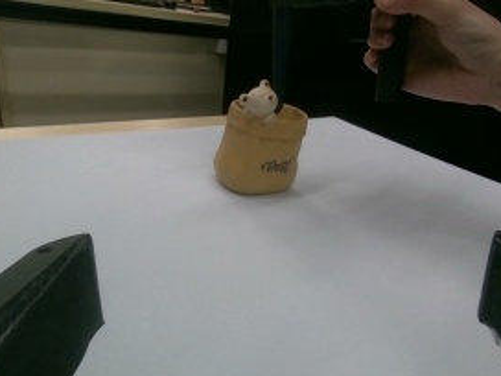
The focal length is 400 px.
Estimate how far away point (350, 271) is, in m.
0.299
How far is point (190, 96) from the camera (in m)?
1.823
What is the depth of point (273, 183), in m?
0.383
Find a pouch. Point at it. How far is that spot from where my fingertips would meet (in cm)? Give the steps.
Where the fingertips would meet: at (285, 244), depth ~ 11.2 cm
Pouch: at (260, 146), depth ~ 36.0 cm
Ahead = object depth - fingertip depth = 36.0 - 11.2 = 24.8 cm
Right of the fingertips ~ 0.1 cm
Down from the fingertips ~ -7.3 cm
Distance = sqrt(ahead**2 + right**2 + down**2) = sqrt(24.8**2 + 0.1**2 + (-7.3)**2) = 25.9 cm
